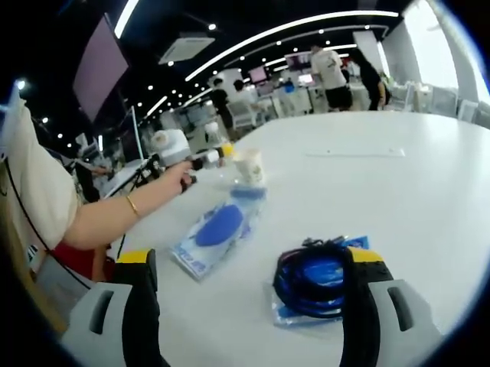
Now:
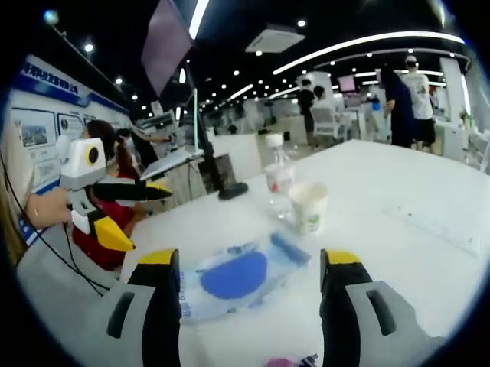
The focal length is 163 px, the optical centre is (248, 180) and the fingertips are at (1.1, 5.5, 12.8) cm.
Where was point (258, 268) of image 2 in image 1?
[233, 213]
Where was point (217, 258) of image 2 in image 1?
[199, 224]
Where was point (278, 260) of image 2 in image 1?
[244, 204]
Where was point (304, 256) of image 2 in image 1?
[262, 191]
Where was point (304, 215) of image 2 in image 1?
[249, 170]
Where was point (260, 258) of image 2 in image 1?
[231, 208]
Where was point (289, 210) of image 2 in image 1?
[237, 176]
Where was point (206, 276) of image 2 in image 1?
[198, 238]
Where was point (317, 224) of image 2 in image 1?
[260, 174]
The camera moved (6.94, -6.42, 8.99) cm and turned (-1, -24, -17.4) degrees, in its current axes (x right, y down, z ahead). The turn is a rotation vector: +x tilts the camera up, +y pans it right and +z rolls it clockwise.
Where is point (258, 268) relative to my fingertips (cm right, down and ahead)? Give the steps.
In image 1: (233, 213)
Lens distortion: too large to triangulate
Depth ~ 21.8 cm
Right of the camera ~ 1.5 cm
Down from the camera ~ 13.3 cm
From the fingertips = (right, down, depth) - fingertips = (1.5, 13.3, 21.8) - (1.1, 5.5, 12.8) = (0.4, 7.8, 9.0) cm
Between the fingers? no
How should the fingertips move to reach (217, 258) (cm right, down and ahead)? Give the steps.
In image 1: (199, 224)
Lens distortion: too large to triangulate
Depth ~ 26.2 cm
Right of the camera ~ -5.5 cm
Down from the camera ~ 13.8 cm
From the fingertips = (right, down, depth) - fingertips = (-5.5, 13.8, 26.2) - (1.1, 5.5, 12.8) = (-6.6, 8.3, 13.4) cm
Between the fingers? no
